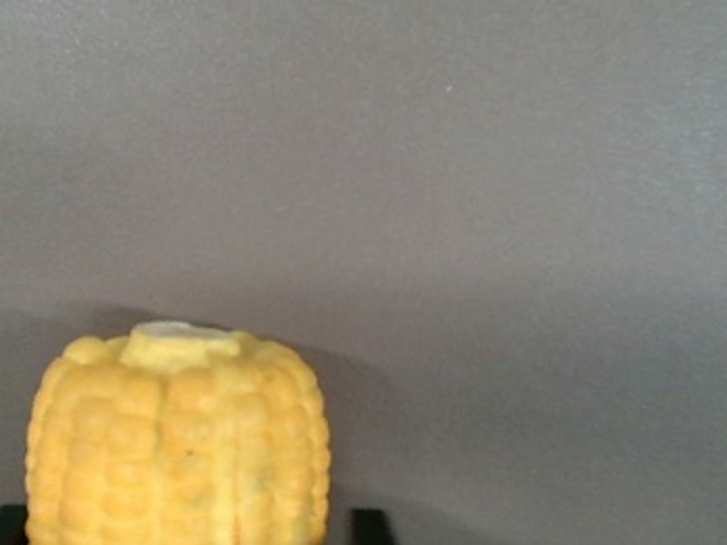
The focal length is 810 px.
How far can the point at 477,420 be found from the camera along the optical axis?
0.166 meters

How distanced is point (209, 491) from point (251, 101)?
0.239 feet

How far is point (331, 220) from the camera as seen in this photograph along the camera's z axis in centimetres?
15.6

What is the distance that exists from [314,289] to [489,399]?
4.1 centimetres

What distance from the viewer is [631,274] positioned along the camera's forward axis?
0.165 meters

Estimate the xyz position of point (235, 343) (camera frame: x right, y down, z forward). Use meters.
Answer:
(-0.022, 0.012, 0.135)

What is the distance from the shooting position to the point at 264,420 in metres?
0.122

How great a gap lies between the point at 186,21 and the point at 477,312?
7.9 cm

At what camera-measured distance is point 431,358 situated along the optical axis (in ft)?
0.534

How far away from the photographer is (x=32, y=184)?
0.149m

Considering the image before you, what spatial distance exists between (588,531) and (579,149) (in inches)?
3.04

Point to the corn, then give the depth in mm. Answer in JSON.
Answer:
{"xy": [176, 533], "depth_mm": 117}

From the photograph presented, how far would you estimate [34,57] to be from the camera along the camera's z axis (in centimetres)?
14.5

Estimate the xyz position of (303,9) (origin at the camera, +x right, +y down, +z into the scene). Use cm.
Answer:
(-1.1, -4.9, 14.9)

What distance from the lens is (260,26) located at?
14.9 cm
